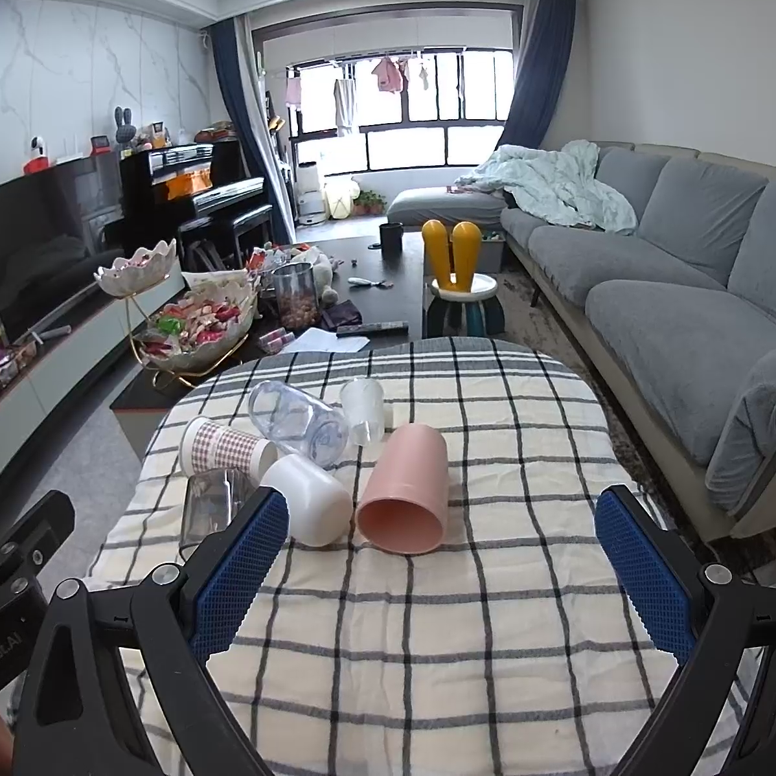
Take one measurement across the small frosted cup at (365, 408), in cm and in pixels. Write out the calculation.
Actual size ≈ 8.1 cm
Endpoints: (358, 377), (375, 445)
Size in pixels = √((375 − 358)² + (445 − 377)²) = 70 px
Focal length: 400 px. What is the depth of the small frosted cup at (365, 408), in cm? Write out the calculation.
Depth = focal length × actual size ÷ size in pixels = 400 × 8.1 ÷ 70 = 46.3 cm
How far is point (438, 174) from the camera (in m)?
4.299
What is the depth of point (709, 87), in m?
1.257
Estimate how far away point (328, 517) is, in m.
0.307
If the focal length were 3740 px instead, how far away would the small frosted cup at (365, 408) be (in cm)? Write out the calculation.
Depth = focal length × actual size ÷ size in pixels = 3740 × 8.1 ÷ 70 = 432.8 cm
